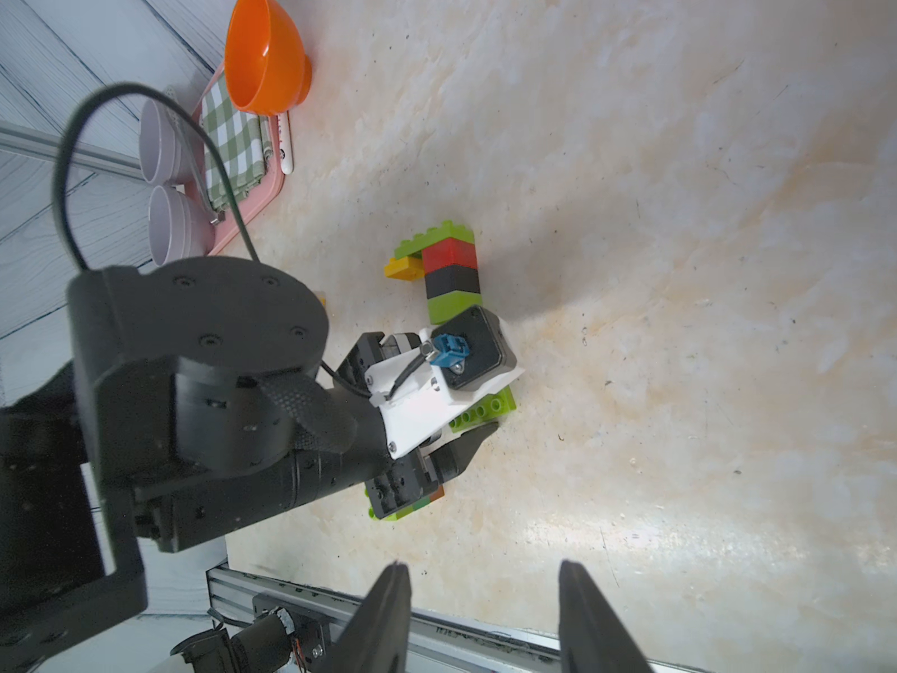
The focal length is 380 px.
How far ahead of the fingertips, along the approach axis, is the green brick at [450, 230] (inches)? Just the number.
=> 9.2
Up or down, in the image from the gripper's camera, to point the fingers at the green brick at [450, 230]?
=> up
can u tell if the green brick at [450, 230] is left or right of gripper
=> left
